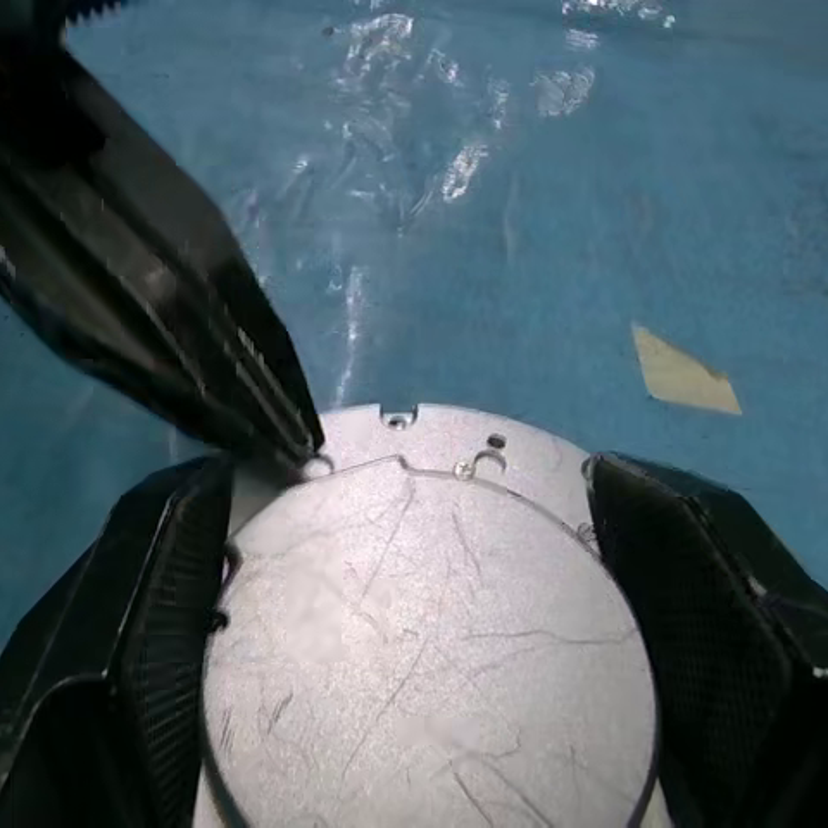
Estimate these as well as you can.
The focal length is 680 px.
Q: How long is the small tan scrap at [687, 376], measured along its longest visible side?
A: approx. 2.5 centimeters
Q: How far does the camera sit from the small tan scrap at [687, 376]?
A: approx. 15.7 centimeters
